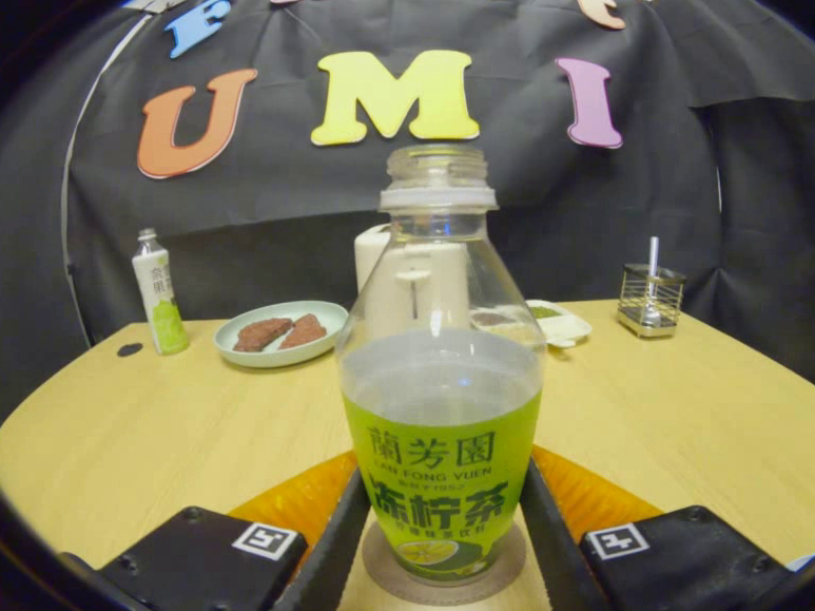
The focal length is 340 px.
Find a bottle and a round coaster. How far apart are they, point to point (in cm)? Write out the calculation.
Bottle: pixel (438, 340), depth ≈ 8.6 cm
Round coaster: pixel (382, 567), depth ≈ 12.5 cm
Difference in the image plane ≈ 14.6 cm
Depth difference = 12.5 − 8.6 = 3.9 cm
Total distance = √(difference in the image plane² + depth difference²) = √(14.6² + 3.9²) = 15.1 cm
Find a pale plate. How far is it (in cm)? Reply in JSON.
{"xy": [269, 359], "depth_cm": 35.3}
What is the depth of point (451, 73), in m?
0.527
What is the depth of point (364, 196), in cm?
58.1
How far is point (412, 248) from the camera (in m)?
0.093
